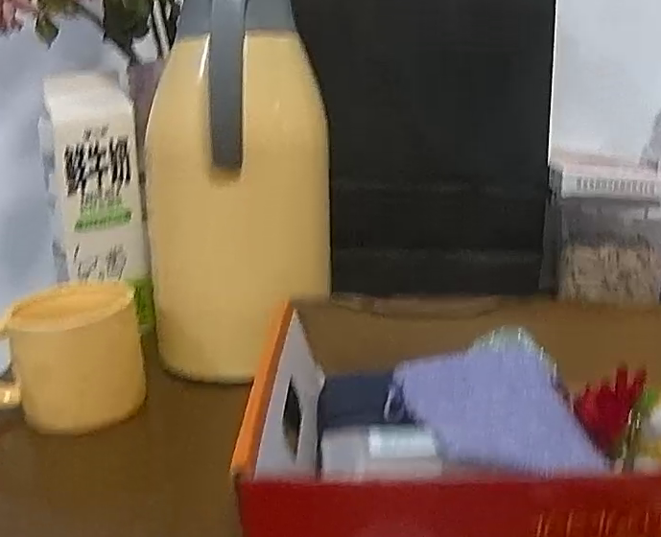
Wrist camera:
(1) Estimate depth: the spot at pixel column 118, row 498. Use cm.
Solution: 37.8
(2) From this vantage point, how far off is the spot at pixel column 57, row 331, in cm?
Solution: 43.7
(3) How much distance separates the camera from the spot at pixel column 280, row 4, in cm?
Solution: 50.1
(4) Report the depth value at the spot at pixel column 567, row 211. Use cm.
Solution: 61.0
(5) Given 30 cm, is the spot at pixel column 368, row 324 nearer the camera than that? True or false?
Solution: false
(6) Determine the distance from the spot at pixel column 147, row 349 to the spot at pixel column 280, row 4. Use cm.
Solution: 29.6
